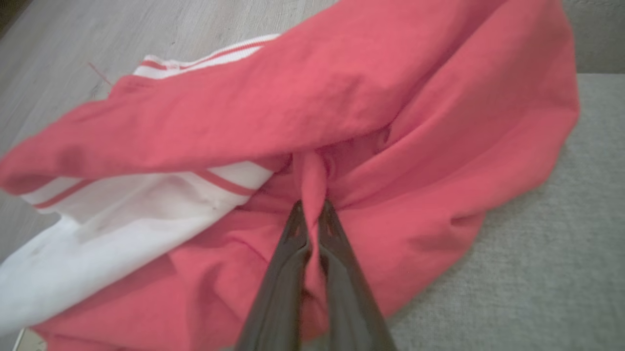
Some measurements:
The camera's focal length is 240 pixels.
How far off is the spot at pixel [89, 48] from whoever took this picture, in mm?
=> approx. 848 mm
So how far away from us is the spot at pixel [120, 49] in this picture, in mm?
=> approx. 804 mm
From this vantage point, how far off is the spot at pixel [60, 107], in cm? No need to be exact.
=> approx. 76 cm
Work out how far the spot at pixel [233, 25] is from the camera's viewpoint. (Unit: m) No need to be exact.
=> approx. 0.74 m
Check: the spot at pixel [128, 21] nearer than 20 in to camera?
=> no
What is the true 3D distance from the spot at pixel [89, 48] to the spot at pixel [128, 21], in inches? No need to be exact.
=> approx. 7 in
